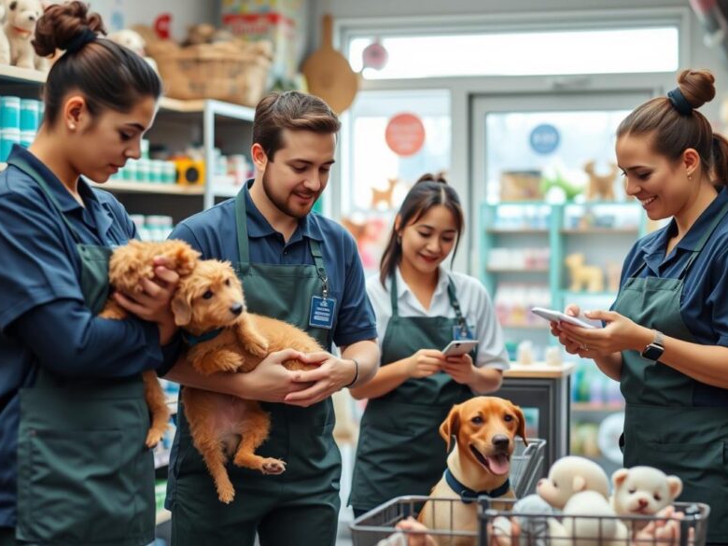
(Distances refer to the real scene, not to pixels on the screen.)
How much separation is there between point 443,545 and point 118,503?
0.62m

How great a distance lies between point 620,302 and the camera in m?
2.59

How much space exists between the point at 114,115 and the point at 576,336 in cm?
114

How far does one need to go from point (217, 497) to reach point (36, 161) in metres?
0.87

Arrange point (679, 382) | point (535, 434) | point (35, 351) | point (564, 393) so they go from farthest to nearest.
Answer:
point (535, 434) → point (564, 393) → point (679, 382) → point (35, 351)

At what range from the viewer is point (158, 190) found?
16.8 ft

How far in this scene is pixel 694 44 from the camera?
7.11 metres

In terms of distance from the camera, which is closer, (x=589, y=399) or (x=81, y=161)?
(x=81, y=161)

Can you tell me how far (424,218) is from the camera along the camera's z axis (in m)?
3.36

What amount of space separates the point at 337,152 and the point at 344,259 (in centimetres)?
517

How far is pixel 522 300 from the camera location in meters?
7.68

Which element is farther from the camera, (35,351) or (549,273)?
(549,273)

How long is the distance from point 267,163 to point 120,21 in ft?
12.1

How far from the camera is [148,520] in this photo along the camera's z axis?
1.96 meters

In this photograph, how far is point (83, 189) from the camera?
2.05m

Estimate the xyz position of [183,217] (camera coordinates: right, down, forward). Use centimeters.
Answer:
(-95, -29, 541)

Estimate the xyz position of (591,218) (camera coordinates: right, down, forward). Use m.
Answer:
(1.68, -0.40, 7.57)

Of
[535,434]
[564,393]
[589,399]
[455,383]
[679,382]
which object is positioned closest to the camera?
[679,382]

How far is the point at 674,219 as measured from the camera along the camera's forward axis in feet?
8.37

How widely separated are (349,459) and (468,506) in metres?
5.04

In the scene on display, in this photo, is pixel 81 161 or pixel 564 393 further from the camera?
pixel 564 393

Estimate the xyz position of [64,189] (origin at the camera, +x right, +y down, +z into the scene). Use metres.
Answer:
(-0.56, -0.16, 1.92)

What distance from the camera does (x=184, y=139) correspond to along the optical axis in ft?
19.1
